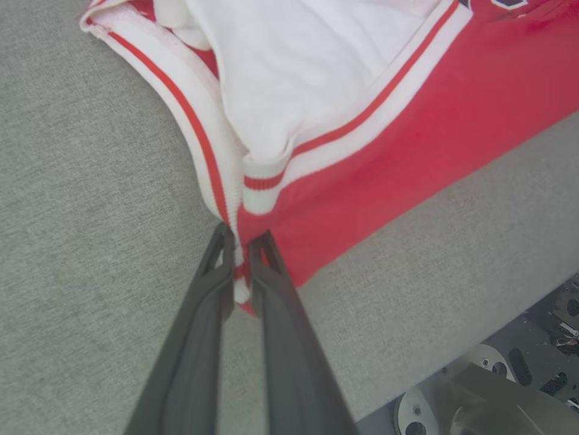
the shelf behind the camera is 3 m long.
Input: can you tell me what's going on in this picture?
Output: a dark two-fingered gripper is at the edge of some red and white fabric with striped trim, lying on a grey surface.
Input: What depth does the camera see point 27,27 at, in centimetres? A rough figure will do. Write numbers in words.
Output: thirteen centimetres
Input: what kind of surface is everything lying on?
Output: a flat, speckled grey surface
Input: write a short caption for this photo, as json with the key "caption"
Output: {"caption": "a gripper pinching red and white striped-trim fabric on a grey surface"}
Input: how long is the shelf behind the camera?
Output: the shelf behind the camera is 3 m long.
